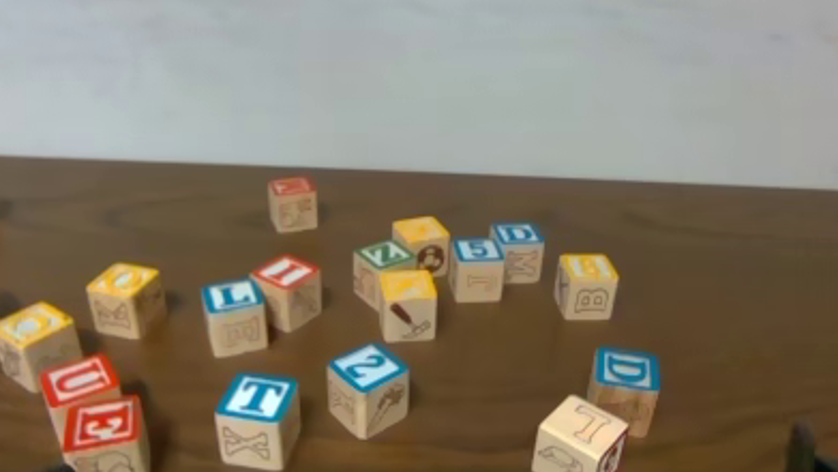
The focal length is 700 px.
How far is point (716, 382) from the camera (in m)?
0.390
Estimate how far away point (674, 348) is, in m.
0.416
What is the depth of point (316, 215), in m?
0.516
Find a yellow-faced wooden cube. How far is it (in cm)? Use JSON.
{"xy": [35, 335], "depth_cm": 34.5}
